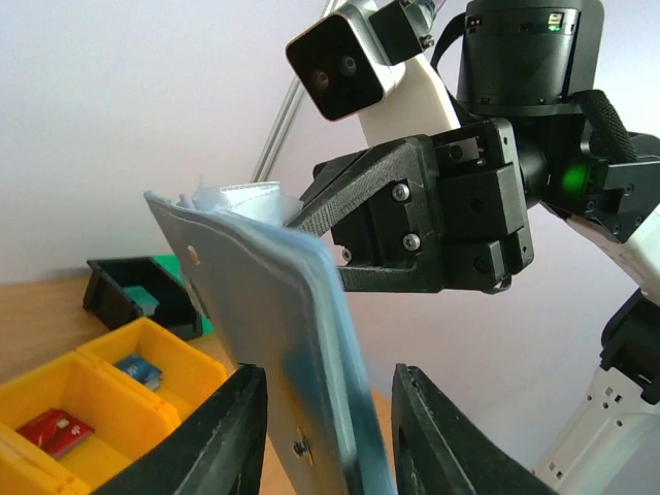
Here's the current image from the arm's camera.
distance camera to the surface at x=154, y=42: 62.3 centimeters
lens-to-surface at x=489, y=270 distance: 16.2 centimeters
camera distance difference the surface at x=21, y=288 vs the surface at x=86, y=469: 20.6 centimeters
